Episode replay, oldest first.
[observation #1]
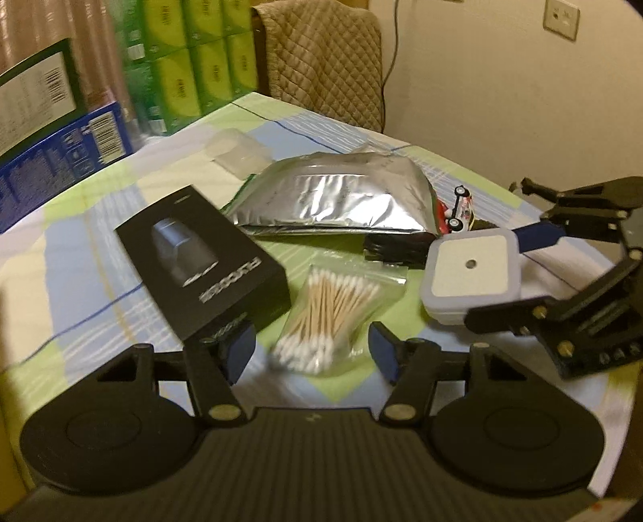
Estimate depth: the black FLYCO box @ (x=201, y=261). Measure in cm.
18.2 cm
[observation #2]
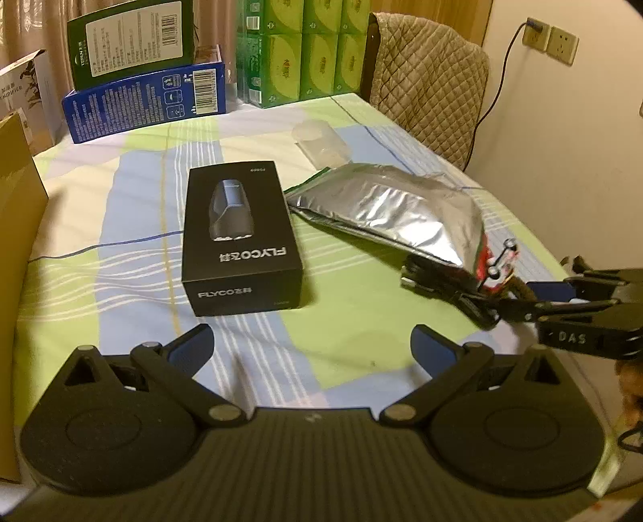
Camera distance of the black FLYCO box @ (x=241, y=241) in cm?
19.7 cm
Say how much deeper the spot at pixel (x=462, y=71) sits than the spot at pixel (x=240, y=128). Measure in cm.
22.9 cm
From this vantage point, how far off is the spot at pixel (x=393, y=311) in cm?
22.3 cm
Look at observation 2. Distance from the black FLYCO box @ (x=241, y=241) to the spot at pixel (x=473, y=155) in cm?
90.3 cm
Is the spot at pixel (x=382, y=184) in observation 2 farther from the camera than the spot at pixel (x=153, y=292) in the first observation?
yes
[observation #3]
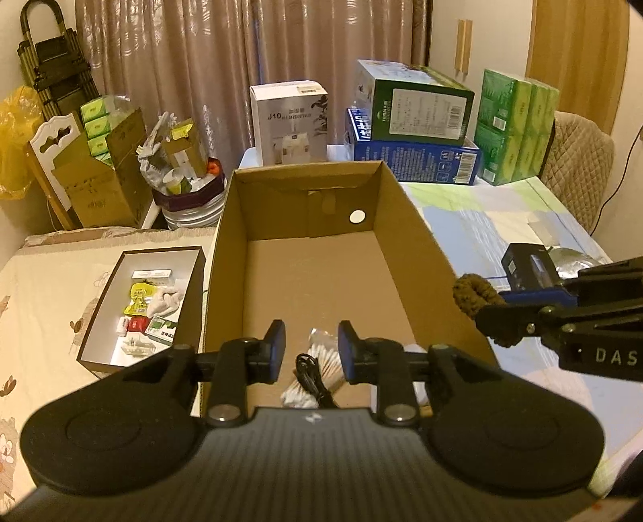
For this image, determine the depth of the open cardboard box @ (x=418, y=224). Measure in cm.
31.1 cm
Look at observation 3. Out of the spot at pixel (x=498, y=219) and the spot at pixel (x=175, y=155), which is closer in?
the spot at pixel (x=498, y=219)
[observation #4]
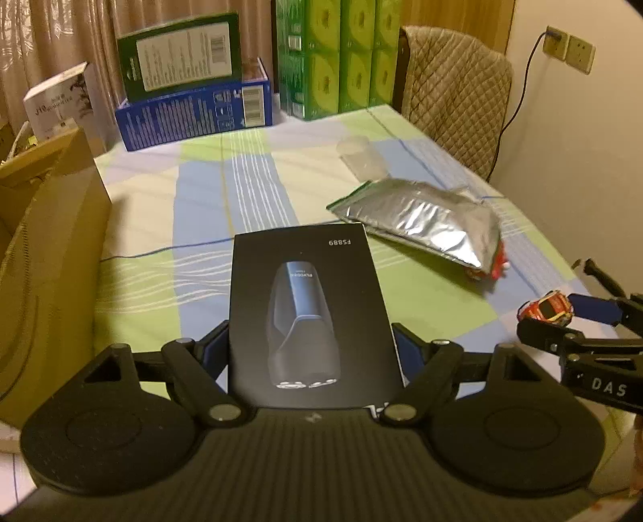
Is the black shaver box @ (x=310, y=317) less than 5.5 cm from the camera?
no
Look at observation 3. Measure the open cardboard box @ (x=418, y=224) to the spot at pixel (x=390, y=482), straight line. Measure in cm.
29.8 cm
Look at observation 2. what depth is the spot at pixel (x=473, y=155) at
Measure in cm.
82.9 cm
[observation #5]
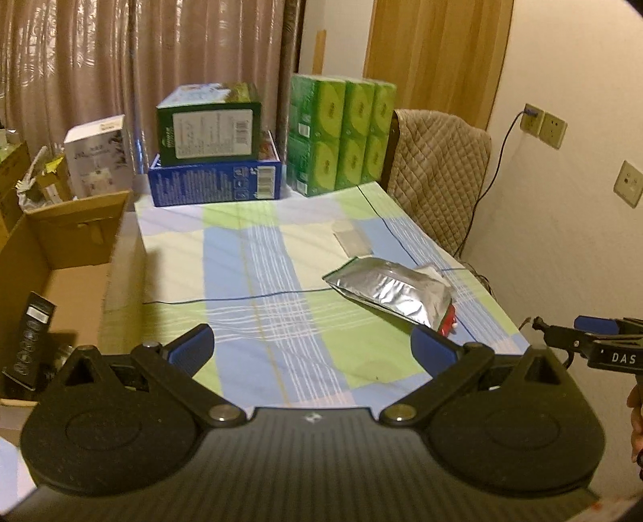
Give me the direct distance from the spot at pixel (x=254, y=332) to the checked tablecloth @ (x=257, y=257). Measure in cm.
14.8 cm
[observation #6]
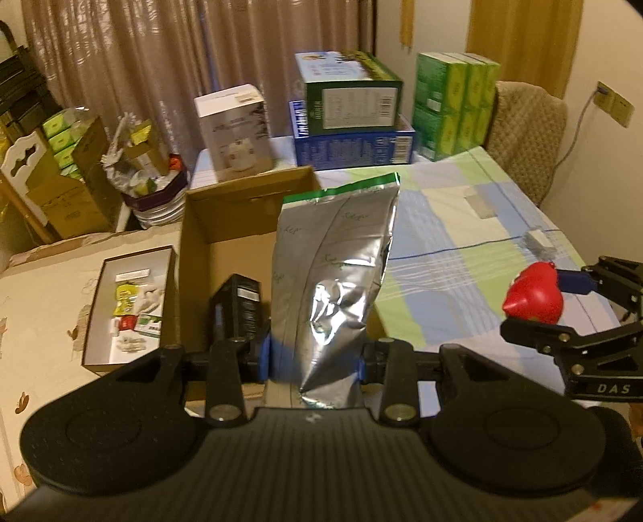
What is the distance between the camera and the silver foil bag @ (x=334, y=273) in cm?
12.4 cm
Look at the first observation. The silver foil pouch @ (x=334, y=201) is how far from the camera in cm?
22.4 cm
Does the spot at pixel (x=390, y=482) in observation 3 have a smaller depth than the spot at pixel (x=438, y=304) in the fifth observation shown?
yes
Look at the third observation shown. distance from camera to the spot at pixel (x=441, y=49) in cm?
102.6 cm
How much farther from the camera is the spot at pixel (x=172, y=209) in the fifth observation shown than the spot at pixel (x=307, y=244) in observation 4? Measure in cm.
41.4 cm
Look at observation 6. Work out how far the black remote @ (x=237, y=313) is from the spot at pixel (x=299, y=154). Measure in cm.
40.5 cm
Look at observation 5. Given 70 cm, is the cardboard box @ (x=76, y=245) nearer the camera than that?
yes
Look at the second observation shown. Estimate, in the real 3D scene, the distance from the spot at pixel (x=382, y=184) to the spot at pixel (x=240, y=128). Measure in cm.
25.6 cm
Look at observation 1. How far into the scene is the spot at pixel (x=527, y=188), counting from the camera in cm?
36.2 cm
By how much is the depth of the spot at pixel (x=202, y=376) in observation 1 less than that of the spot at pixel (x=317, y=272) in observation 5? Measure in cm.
41.0 cm
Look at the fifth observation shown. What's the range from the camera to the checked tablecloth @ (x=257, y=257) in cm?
49.3 cm
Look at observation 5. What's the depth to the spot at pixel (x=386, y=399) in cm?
31.9 cm
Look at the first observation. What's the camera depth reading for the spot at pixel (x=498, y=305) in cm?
13.6 cm
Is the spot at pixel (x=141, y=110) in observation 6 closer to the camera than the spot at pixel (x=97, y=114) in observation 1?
no
